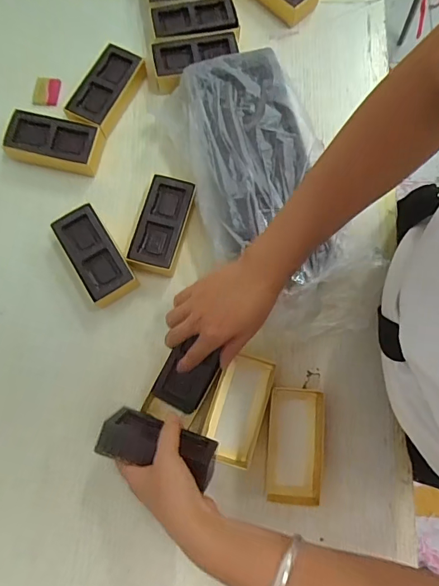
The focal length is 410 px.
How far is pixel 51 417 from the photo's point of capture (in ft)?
1.561

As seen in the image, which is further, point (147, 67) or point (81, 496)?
point (147, 67)

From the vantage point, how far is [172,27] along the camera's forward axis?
21.63 inches

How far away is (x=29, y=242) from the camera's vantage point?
52.1 cm

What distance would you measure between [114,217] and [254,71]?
0.247m

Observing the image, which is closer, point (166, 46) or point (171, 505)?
point (171, 505)

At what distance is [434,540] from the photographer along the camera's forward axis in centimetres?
111.9

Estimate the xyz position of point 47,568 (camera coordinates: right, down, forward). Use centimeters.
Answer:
(-18.1, 29.0, 43.4)

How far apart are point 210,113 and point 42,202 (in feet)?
0.793

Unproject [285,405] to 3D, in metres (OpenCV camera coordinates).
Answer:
(0.075, 0.128, 0.472)

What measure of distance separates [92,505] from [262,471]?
0.190 m

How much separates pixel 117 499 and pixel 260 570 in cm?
21.5

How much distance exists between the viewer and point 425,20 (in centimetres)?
142.8

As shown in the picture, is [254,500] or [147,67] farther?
[147,67]

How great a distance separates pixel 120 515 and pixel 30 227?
1.182 feet

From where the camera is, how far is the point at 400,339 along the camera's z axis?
347 mm

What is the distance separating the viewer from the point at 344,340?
483 mm

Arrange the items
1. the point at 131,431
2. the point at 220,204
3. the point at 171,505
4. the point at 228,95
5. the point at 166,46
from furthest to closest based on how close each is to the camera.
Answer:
the point at 166,46 > the point at 228,95 > the point at 220,204 > the point at 131,431 > the point at 171,505

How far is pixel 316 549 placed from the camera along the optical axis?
299 mm

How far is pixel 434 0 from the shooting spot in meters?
1.433

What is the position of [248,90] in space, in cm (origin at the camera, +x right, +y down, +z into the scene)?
(3.5, -24.2, 49.2)

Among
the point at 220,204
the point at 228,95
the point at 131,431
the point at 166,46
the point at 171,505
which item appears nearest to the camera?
the point at 171,505

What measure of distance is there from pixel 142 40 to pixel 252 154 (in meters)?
0.273
